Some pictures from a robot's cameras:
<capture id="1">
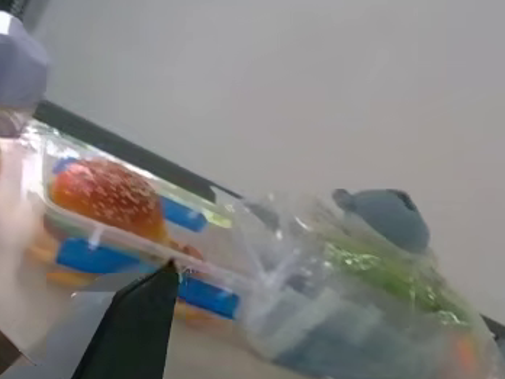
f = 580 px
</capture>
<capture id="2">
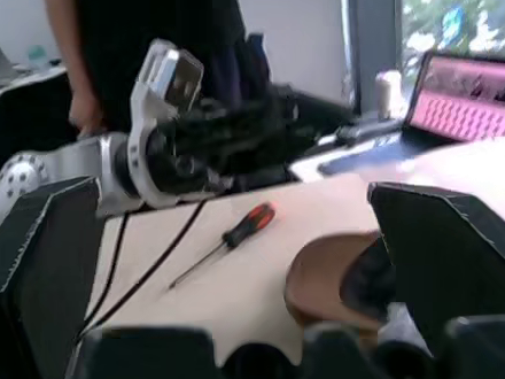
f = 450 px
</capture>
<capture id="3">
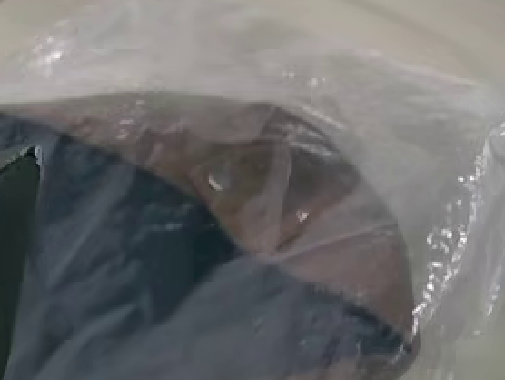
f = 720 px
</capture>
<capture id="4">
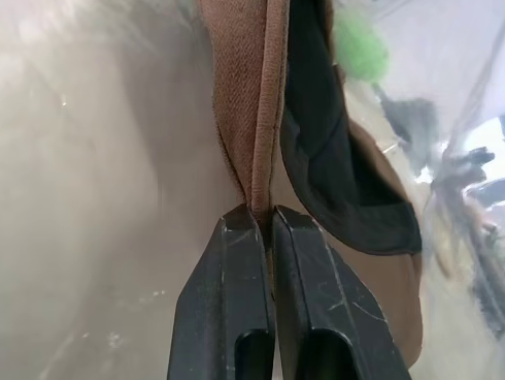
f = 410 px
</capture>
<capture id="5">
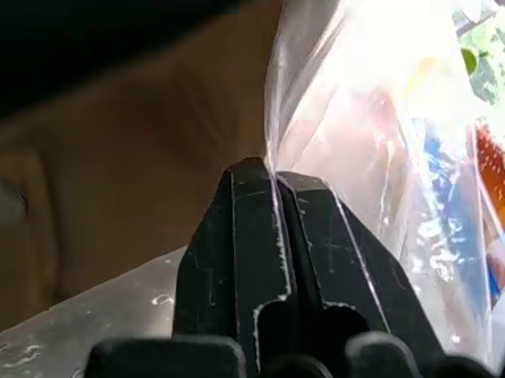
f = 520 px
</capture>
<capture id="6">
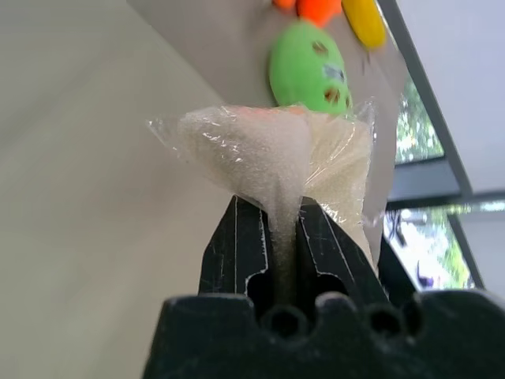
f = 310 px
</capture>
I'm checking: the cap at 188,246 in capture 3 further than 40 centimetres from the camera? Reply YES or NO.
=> NO
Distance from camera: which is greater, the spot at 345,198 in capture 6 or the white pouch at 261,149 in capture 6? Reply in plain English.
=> The spot at 345,198 in capture 6 is more distant.
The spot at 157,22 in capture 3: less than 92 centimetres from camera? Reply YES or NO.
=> YES
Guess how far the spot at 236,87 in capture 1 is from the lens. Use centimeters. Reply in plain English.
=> Somewhere near 74.4 centimetres.
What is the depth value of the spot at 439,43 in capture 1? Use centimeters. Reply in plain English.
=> The camera is 78.1 centimetres from the spot at 439,43 in capture 1.
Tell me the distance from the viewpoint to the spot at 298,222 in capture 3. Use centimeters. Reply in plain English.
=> 28.8 centimetres or so.
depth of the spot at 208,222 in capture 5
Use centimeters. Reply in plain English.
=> The camera is 7.8 centimetres from the spot at 208,222 in capture 5.
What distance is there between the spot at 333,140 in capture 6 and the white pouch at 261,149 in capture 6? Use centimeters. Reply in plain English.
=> approx 5.4 centimetres
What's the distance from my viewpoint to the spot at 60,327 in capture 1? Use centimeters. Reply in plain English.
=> That's 7.7 centimetres.
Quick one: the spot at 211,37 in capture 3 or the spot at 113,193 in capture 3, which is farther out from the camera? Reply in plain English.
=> The spot at 211,37 in capture 3 is the more distant one.
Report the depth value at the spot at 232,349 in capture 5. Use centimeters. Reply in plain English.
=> Looks like 6.2 centimetres.
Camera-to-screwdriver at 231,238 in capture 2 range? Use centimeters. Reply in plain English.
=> It's 57.2 centimetres away.
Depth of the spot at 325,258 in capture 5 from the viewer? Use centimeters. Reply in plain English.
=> That's 7.2 centimetres.
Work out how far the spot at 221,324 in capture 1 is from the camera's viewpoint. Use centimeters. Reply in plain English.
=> Somewhere near 44.2 centimetres.
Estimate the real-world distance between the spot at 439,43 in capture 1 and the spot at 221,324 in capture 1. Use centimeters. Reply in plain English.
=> Somewhere around 53.4 centimetres.
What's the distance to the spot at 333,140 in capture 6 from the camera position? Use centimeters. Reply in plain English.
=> About 12.6 centimetres from the camera.
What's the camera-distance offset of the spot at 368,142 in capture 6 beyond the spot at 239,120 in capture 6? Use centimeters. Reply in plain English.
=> It's 4.6 centimetres deeper.
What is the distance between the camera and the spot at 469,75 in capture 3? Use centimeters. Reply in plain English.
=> Close to 40.2 centimetres.
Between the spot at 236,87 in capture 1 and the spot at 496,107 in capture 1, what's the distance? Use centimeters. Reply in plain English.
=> It comes to 39.1 centimetres.
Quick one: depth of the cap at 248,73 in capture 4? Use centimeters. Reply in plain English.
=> Its depth is about 9.2 centimetres.
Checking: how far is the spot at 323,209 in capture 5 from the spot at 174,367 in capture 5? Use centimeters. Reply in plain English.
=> roughly 3.4 centimetres
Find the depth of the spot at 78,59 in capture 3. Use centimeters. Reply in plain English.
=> Approximately 36.3 centimetres.
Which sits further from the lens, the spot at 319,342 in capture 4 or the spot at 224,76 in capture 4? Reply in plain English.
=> I think the spot at 224,76 in capture 4.
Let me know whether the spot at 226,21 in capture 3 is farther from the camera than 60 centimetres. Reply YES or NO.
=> NO
